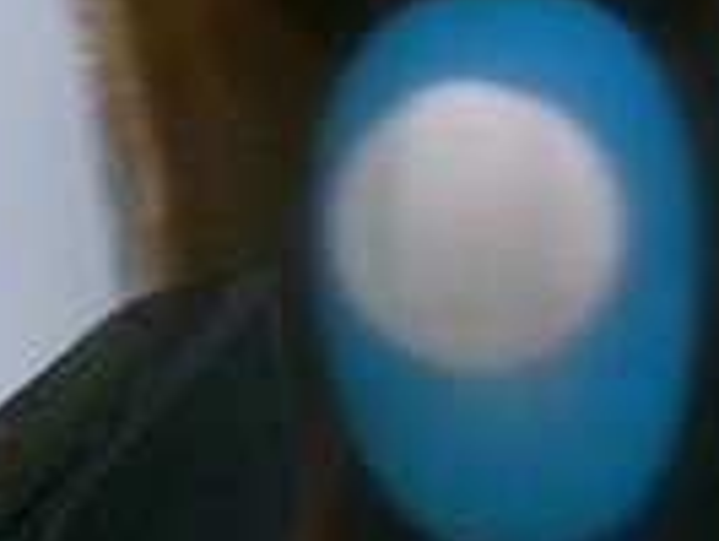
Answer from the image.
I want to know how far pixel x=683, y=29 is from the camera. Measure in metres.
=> Around 0.298 m.
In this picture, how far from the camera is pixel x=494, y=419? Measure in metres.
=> Around 0.148 m.
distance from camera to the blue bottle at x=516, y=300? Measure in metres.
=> Around 0.139 m.
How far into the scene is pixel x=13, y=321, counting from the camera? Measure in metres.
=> Around 0.373 m.
